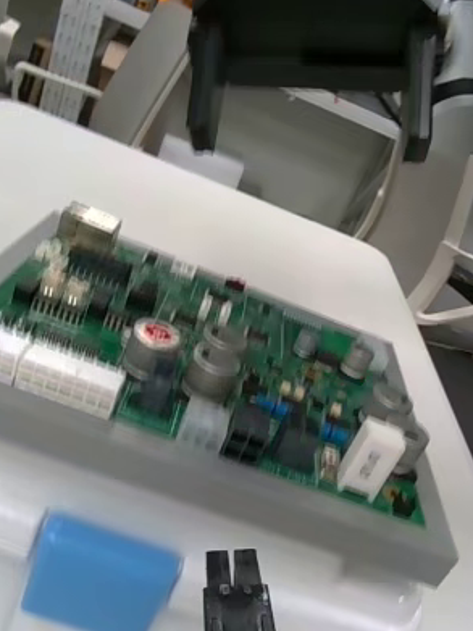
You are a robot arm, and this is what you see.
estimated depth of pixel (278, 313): 327 mm
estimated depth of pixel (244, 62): 335 mm
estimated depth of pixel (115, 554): 219 mm
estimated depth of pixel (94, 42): 2741 mm
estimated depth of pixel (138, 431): 203 mm
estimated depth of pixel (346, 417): 257 mm
